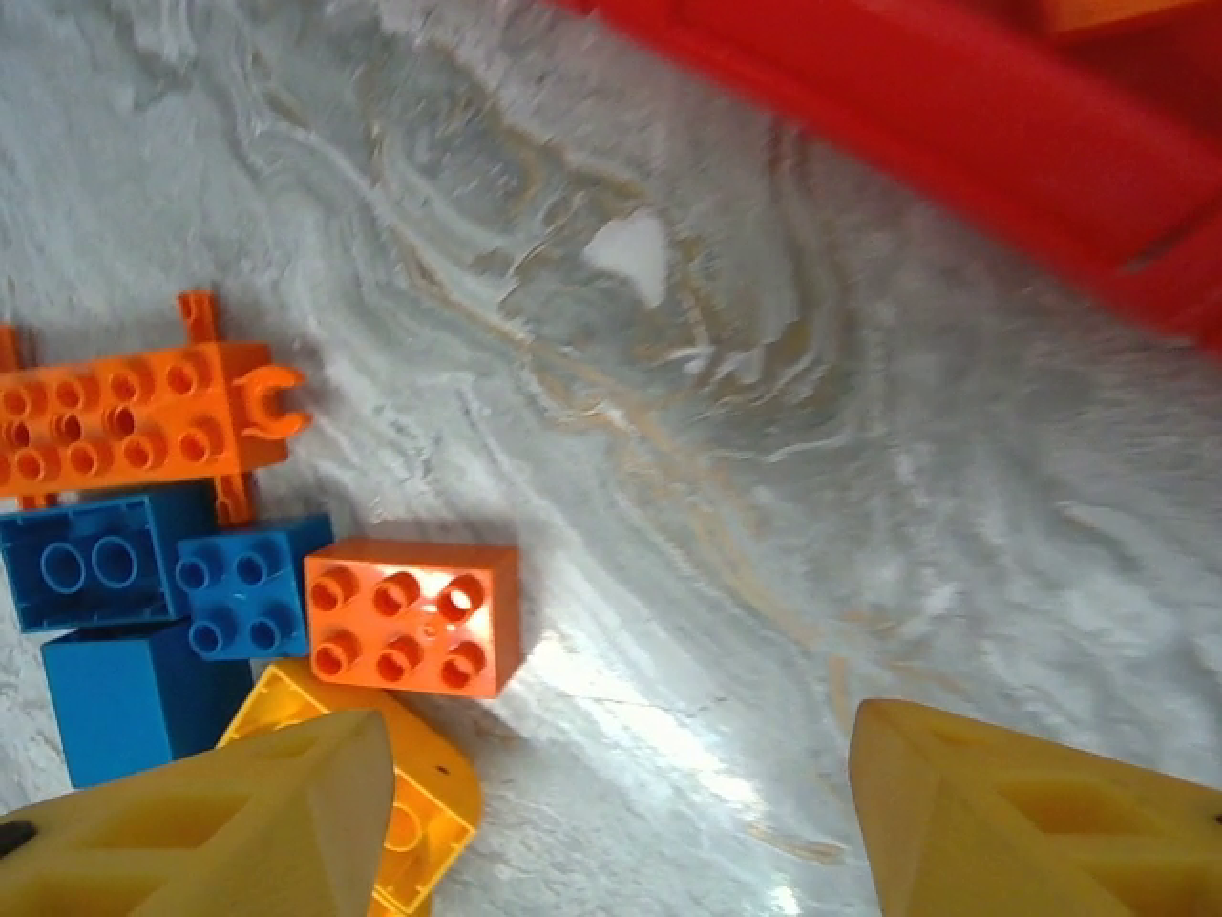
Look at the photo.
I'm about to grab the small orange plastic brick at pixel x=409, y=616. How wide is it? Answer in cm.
3.5 centimetres
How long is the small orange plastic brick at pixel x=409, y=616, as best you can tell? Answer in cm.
4.9 centimetres
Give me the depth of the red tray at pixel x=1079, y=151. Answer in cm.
11.2 centimetres
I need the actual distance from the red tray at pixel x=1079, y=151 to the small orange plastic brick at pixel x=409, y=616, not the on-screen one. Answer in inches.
6.2 inches
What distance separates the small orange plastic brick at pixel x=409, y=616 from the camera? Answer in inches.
6.8 inches
